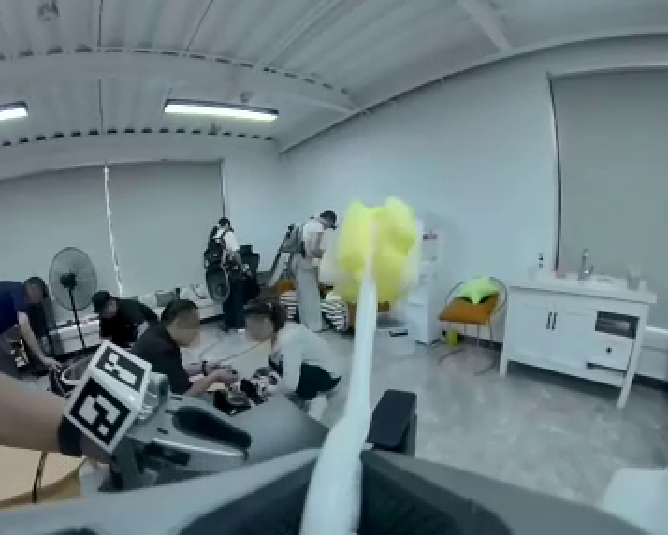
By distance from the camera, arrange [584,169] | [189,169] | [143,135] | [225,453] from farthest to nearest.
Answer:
1. [189,169]
2. [143,135]
3. [584,169]
4. [225,453]

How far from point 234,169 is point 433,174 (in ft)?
10.218

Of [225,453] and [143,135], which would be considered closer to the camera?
[225,453]

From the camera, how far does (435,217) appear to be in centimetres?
282.5

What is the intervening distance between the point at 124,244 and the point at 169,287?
909 mm

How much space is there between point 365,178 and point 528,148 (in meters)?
1.923

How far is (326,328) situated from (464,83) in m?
3.110

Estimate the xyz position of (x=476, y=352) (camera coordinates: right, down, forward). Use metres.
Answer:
(1.362, 0.788, 2.407)

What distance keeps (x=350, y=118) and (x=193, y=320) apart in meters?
3.290

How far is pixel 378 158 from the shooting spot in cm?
335.7

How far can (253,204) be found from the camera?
184.08 inches

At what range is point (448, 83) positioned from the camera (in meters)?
2.568

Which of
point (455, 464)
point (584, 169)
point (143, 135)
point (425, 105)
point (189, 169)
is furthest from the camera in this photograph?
point (189, 169)

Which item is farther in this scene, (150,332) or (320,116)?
(320,116)

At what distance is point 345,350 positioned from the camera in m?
2.776

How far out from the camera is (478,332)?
8.277ft

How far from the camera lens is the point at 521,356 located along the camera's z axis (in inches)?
71.77

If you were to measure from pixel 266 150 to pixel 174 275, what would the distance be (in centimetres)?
251.7

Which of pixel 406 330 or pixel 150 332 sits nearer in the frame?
pixel 150 332

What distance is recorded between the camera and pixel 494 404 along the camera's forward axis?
1590 mm

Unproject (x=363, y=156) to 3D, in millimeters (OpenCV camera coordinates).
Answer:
(365, -1427, 3539)

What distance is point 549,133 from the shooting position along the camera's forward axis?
196.0 centimetres

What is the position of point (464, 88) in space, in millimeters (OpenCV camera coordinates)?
(1241, -1809, 2455)
